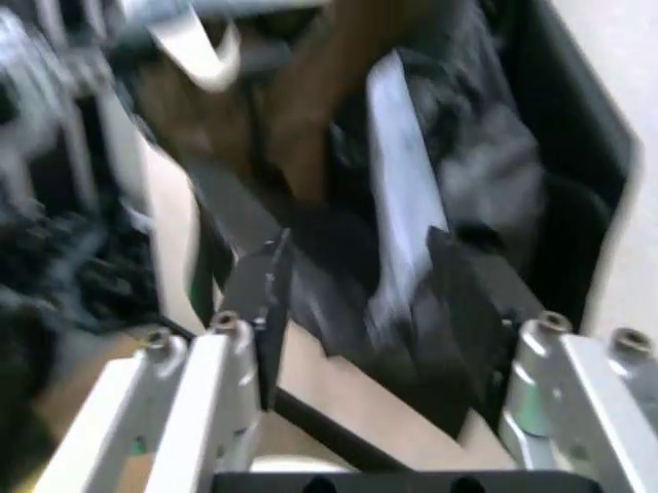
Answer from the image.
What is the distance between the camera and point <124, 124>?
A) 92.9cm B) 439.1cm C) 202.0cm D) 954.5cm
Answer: A
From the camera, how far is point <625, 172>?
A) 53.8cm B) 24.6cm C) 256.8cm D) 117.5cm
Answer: B
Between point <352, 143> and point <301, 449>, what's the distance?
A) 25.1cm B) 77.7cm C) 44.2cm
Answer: C
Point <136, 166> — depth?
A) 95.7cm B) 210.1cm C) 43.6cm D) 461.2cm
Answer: A
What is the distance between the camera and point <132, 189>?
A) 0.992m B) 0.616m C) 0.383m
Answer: A
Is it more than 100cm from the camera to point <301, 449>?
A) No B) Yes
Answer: A
